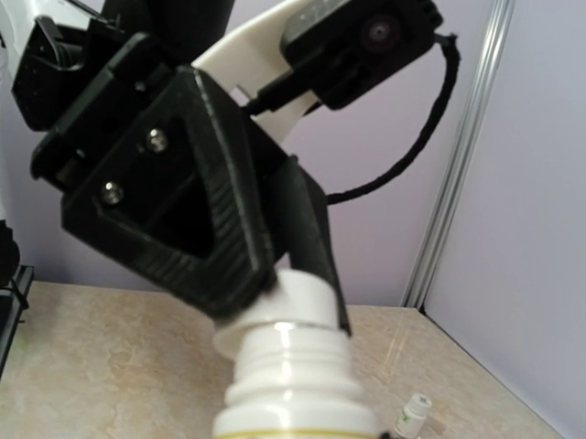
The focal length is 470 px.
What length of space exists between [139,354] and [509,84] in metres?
0.773

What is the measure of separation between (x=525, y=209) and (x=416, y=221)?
0.232 meters

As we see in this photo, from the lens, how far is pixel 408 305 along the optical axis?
3.172 ft

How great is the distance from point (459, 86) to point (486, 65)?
0.070m

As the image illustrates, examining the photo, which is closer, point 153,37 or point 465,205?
point 153,37

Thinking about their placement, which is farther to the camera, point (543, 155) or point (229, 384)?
point (543, 155)

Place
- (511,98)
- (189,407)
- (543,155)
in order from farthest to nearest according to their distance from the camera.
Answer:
(511,98)
(543,155)
(189,407)

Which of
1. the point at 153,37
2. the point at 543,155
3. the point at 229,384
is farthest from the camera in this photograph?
the point at 543,155

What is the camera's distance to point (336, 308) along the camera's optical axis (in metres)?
0.107

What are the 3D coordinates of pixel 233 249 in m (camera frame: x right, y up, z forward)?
(-0.012, -0.006, 0.100)

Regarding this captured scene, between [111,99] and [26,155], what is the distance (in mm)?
603

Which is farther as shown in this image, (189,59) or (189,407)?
(189,407)

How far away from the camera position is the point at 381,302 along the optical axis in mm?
963

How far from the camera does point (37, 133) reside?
63.5 centimetres

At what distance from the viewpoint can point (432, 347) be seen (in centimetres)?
77.1

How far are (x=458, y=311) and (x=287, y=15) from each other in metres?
0.812

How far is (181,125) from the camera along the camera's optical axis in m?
0.132

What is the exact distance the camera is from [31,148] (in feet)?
2.095

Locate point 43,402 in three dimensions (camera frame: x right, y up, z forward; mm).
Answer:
(-251, -188, 427)

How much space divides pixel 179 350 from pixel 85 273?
0.250 meters

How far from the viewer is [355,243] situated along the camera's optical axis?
88.8cm

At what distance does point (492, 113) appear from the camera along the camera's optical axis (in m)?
0.841

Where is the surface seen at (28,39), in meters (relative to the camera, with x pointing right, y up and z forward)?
(-0.156, 0.108, 0.249)
